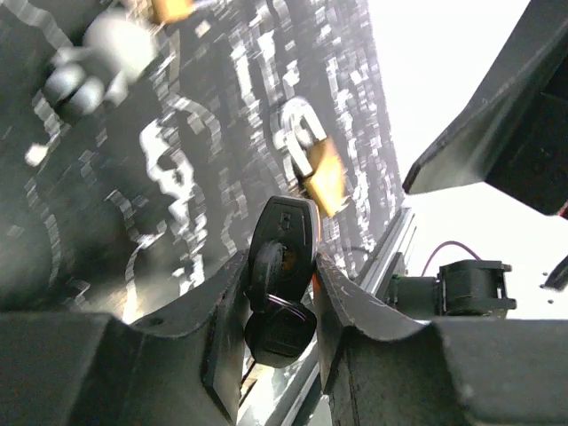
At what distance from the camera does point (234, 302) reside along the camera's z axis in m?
0.09

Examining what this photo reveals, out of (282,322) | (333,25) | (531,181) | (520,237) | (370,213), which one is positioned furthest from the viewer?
(520,237)

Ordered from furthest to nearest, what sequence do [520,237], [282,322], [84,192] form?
[520,237], [84,192], [282,322]

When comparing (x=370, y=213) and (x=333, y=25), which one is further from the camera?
(x=370, y=213)

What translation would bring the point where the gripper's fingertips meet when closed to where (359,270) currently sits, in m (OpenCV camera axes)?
(0.094, 0.047, 0.276)

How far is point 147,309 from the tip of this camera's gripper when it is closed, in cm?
6.8

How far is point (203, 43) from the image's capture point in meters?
0.21

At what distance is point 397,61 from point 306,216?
654 millimetres

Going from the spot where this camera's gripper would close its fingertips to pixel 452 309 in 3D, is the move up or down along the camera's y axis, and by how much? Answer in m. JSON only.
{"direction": "down", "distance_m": 0.097}

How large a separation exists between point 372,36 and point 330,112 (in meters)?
0.31

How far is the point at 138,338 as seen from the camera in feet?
0.12

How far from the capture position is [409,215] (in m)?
0.73

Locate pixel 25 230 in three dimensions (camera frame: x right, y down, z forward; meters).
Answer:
(-0.092, 0.005, 0.121)

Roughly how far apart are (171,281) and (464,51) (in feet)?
2.22

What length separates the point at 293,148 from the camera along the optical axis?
29.0cm

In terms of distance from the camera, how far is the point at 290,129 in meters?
0.29

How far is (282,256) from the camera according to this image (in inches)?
4.99

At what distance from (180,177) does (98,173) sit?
46 millimetres

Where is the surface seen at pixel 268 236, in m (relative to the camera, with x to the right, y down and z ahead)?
(-0.006, 0.008, 0.129)

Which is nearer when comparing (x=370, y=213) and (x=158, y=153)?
(x=158, y=153)

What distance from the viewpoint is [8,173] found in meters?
0.12

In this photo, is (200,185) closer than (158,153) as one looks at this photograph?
No

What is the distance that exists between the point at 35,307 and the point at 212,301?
0.254 ft

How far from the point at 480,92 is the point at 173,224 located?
0.16m

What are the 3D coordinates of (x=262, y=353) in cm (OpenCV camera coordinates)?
(-0.8, 4.6, 11.5)

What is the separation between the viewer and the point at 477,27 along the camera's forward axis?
60.4 cm

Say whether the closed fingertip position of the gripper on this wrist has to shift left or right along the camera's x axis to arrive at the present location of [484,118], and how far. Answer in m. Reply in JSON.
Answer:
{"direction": "right", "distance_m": 0.082}
